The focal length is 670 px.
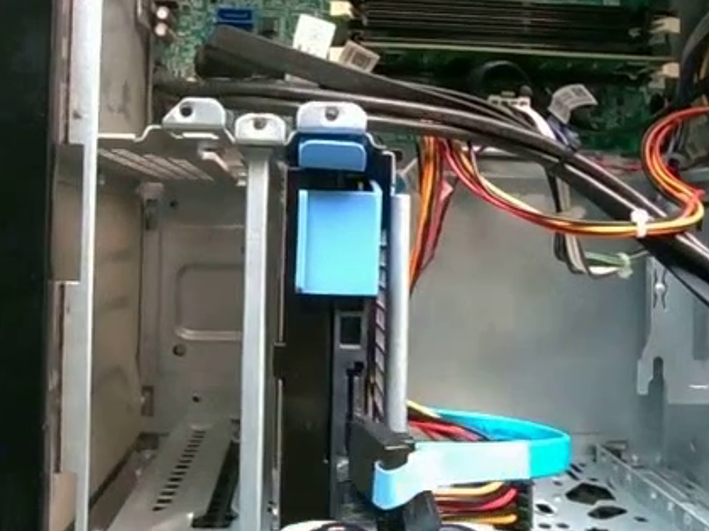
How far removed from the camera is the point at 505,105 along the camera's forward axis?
28.4 cm

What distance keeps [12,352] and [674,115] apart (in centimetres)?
27.1

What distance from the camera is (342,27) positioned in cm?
29.3

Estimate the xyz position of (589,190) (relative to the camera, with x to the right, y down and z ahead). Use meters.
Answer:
(0.088, -0.028, 0.251)

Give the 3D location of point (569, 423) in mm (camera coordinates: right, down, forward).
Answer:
(107, 78, 338)

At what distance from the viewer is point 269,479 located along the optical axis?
176 mm

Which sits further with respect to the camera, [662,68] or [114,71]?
[662,68]

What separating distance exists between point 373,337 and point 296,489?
0.04 m

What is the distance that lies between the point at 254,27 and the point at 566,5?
0.477 ft

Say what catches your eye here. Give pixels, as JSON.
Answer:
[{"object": "light-blue flat cable", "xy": [479, 460]}]

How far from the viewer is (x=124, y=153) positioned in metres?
0.20

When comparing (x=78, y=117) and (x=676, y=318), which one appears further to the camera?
(x=676, y=318)

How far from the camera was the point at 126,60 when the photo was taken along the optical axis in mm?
256

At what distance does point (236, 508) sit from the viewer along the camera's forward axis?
0.22 metres

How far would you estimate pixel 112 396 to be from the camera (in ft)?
0.83

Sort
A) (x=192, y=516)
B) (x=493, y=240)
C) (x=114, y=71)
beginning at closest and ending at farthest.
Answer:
(x=192, y=516), (x=114, y=71), (x=493, y=240)

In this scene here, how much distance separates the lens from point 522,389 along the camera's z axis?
336 millimetres

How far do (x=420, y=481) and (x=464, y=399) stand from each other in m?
0.20
